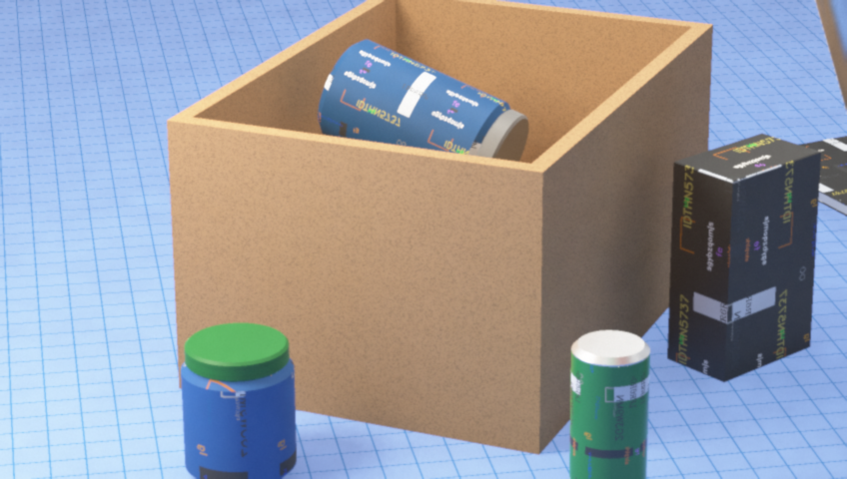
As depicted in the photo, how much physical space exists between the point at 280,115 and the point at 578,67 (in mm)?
286

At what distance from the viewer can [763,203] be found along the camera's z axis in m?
1.88

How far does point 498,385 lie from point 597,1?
1219 millimetres

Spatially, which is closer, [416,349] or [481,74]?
[416,349]

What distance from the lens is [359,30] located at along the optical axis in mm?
2092

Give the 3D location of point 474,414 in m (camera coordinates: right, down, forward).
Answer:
(0.038, 0.129, 1.806)

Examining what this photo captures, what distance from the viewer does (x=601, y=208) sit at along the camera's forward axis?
1849 millimetres

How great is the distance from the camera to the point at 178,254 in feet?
6.12

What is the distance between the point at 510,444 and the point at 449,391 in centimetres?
5.9

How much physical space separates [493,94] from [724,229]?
0.35m

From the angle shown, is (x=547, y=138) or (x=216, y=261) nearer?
(x=216, y=261)

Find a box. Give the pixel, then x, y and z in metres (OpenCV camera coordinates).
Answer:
[742,255], at (0.245, 0.013, 1.883)

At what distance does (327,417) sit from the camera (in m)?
1.86

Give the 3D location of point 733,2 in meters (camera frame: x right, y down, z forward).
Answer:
(0.370, -0.283, 2.926)

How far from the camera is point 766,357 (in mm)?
1938

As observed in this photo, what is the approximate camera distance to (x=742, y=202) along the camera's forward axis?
186.5 cm

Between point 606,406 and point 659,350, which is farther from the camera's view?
point 659,350

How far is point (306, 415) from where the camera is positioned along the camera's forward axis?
1860 mm
